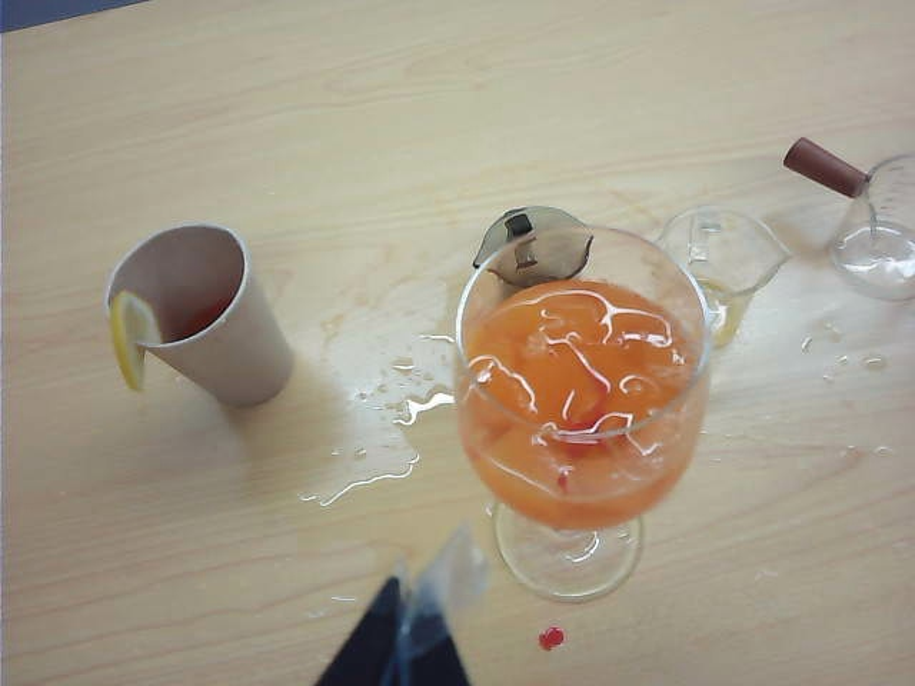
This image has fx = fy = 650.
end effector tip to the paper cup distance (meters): 0.26
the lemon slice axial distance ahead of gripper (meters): 0.21
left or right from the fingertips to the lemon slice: left
